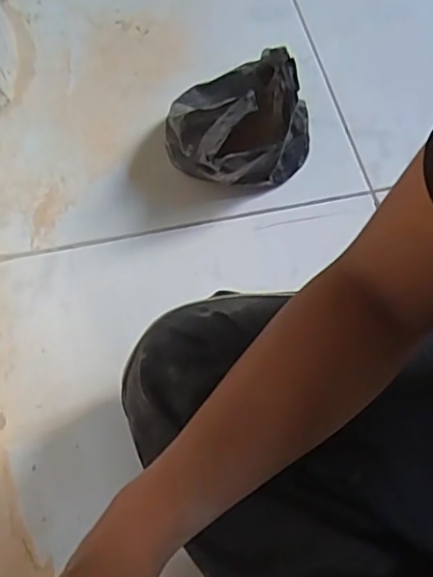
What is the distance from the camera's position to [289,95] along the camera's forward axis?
60.4cm

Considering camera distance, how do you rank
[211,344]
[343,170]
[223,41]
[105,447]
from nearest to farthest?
[211,344], [105,447], [343,170], [223,41]

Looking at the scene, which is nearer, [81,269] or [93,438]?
[93,438]

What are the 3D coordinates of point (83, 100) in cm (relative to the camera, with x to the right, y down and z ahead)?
(-17.9, -25.4, 78.8)

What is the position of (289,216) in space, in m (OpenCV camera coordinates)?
(0.089, -0.089, 0.725)

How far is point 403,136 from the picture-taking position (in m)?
0.766

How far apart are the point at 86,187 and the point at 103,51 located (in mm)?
225

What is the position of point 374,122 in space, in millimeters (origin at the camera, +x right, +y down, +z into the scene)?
(207, -218, 775)

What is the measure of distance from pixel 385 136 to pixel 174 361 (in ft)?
1.556

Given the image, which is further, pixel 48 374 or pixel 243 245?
pixel 243 245

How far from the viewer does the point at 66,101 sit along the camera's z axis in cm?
78.4

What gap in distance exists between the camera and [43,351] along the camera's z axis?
65.0 cm

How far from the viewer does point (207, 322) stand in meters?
0.474

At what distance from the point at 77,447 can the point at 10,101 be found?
1.536ft

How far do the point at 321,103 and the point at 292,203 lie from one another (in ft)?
0.494

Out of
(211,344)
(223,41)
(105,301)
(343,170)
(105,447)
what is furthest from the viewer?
(223,41)

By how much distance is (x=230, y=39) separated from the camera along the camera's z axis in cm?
83.5

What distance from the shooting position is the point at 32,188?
73.1 centimetres

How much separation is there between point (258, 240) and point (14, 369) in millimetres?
316

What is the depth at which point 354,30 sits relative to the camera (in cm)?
89.3

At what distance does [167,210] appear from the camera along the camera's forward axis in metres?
0.727

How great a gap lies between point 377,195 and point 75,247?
37.7cm

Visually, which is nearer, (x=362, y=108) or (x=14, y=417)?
(x=14, y=417)
